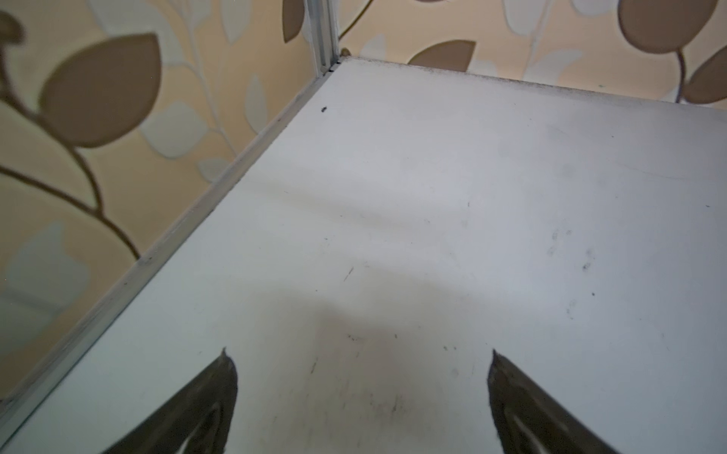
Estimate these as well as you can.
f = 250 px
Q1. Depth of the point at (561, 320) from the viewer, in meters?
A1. 0.174 meters.

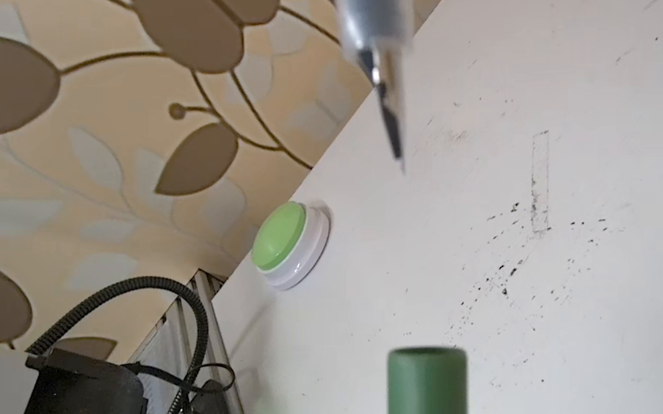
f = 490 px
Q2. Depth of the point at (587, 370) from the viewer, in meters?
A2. 0.225 meters.

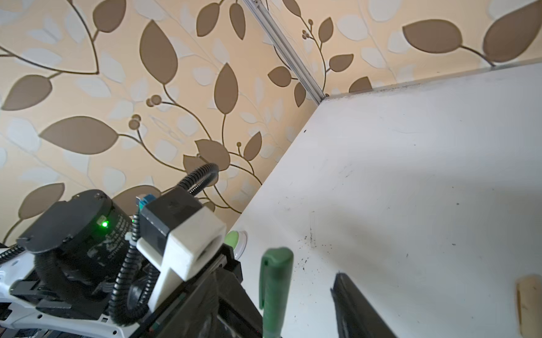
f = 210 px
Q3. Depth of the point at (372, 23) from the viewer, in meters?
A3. 0.491 meters.

